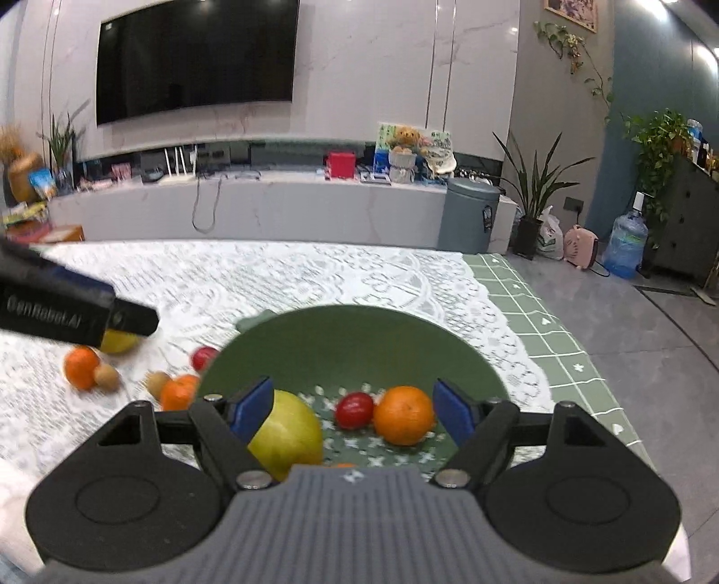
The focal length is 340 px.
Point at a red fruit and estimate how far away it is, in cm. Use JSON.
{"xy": [353, 412], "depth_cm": 25.0}
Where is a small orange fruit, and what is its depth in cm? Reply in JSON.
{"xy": [403, 418], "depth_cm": 23.3}
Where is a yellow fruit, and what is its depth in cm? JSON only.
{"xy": [288, 439], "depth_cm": 18.8}
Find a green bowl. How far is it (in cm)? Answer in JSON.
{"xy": [320, 353], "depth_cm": 27.8}
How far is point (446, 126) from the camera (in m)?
1.588
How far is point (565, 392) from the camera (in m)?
0.306
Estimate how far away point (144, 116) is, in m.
1.421
